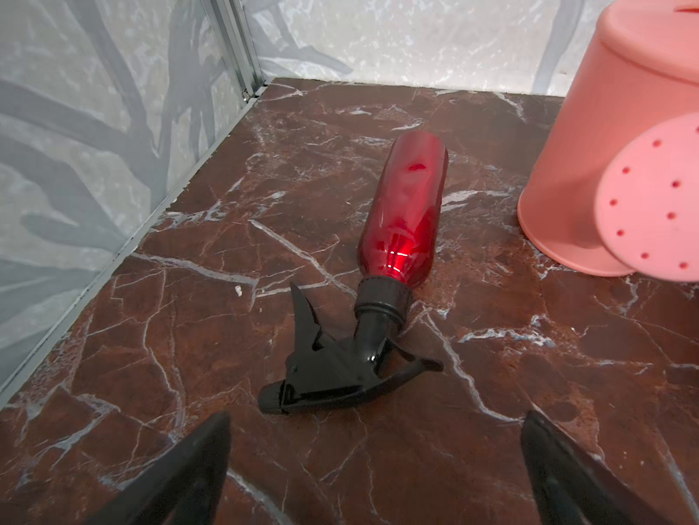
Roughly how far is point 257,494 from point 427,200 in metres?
0.169

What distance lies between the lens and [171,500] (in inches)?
2.91

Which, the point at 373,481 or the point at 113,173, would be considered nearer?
the point at 373,481

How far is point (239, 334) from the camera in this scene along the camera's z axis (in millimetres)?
191

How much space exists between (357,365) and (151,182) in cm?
31.4

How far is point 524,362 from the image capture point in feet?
0.522

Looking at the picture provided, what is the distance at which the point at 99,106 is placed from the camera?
27.9cm

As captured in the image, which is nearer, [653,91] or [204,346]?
[653,91]

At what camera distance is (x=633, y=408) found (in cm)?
14.0

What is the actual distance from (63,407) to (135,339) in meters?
0.043

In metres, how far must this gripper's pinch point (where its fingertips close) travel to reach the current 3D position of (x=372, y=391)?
0.041

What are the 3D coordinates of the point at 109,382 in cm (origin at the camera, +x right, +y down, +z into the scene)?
(-13.8, 6.5, 18.3)

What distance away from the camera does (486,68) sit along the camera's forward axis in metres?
0.350

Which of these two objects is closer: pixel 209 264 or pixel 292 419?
pixel 292 419

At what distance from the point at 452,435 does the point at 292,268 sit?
0.458 ft

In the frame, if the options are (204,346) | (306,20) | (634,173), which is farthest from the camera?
(306,20)

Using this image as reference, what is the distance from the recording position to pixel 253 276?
0.215m

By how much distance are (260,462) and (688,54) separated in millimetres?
247

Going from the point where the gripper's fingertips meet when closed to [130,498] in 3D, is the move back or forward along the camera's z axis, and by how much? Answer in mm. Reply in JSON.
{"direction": "back", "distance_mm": 27}

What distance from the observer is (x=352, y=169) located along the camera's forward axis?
272mm

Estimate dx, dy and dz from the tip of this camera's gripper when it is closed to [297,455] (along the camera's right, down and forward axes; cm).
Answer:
(-3.3, 3.9, 5.5)

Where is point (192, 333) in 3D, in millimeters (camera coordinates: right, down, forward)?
(-97, 41, 195)

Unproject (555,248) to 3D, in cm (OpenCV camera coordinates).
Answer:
(14.0, -0.9, 18.6)

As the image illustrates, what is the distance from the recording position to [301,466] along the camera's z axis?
147 millimetres

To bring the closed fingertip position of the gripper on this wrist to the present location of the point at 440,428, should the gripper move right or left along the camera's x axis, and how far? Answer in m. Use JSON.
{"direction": "right", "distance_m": 0.039}

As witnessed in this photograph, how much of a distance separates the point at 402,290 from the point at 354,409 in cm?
6.4

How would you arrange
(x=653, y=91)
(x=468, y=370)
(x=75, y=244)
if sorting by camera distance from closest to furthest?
1. (x=653, y=91)
2. (x=468, y=370)
3. (x=75, y=244)
